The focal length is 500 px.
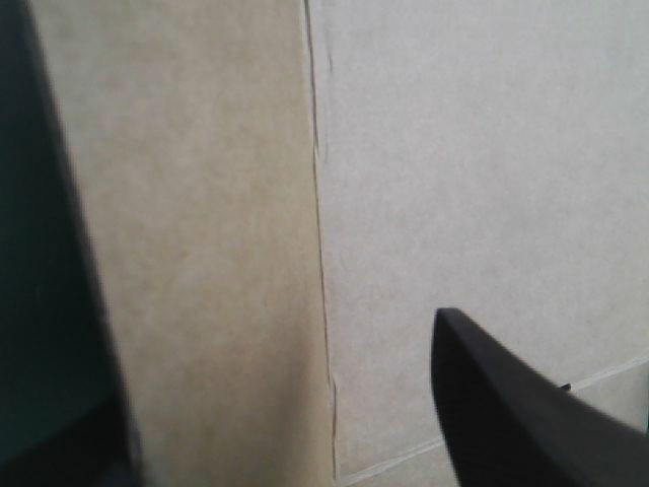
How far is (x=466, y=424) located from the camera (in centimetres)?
9.6

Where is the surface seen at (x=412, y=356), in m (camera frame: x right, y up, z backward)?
(0.038, -0.058, -0.212)

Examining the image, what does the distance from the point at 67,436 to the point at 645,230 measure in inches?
11.24

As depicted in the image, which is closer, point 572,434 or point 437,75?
point 572,434

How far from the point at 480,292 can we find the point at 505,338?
0.031m

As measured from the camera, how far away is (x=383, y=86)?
0.180m

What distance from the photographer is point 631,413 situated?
29.0cm

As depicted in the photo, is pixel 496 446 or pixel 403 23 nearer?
pixel 496 446

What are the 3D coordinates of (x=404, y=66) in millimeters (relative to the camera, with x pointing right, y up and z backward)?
(30, 55, -182)

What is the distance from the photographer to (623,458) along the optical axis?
0.201 feet

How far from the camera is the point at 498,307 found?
22.8 centimetres

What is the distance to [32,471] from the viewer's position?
0.207ft

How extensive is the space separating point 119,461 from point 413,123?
0.153 meters

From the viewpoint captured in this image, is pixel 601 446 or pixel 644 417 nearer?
pixel 601 446

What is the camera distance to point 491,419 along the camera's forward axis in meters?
0.084

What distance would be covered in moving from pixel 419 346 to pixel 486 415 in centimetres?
12.8

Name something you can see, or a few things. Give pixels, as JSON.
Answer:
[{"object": "base panel", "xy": [477, 152]}, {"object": "raised wall", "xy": [193, 254]}]

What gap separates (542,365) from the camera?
24.9 centimetres
